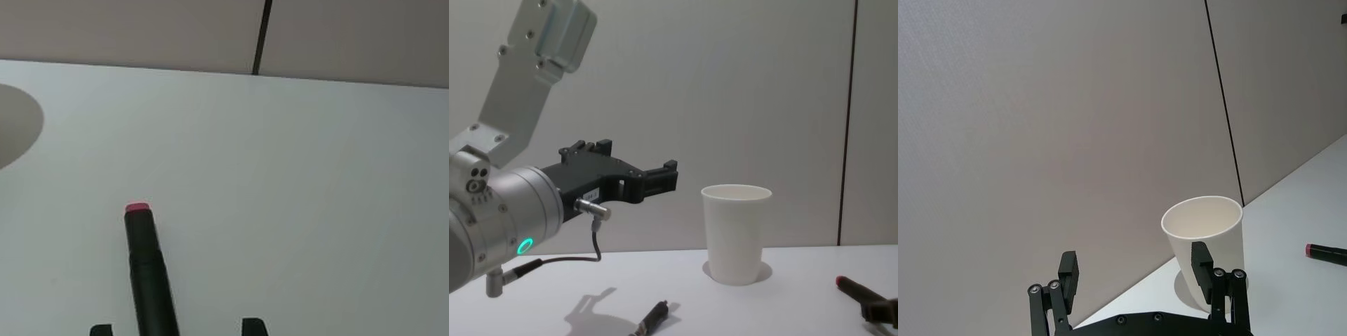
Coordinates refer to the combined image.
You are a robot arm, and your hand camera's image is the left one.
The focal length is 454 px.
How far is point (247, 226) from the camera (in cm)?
23.1
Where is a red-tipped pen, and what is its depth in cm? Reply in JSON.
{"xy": [150, 297], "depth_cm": 18.4}
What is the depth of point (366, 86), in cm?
30.2
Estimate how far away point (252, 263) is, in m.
0.219
